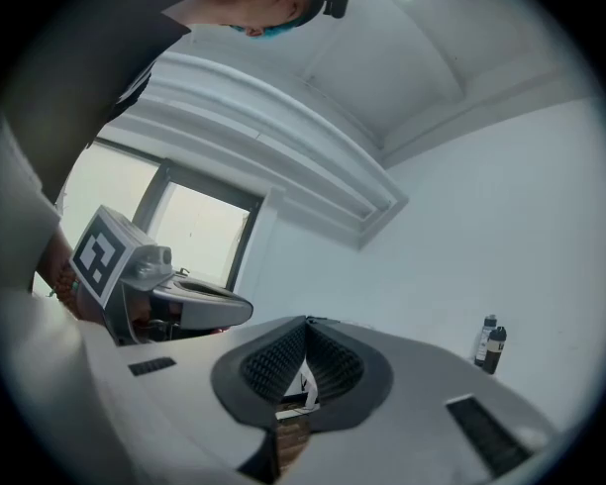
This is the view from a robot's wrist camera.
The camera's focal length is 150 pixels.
How far off is pixel x=304, y=268 from whoever took this picture?
1238 mm
depth from camera for pixel x=266, y=263
1110 mm
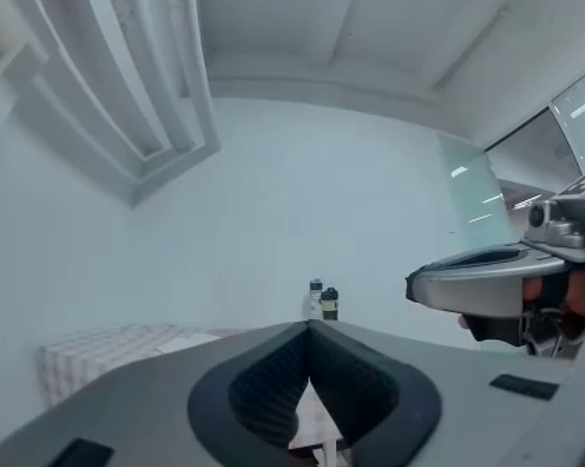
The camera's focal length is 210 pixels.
How far off is the wall at x=321, y=234 from whoever took this picture?
1300 mm
depth from camera for pixel x=392, y=141
1567 mm
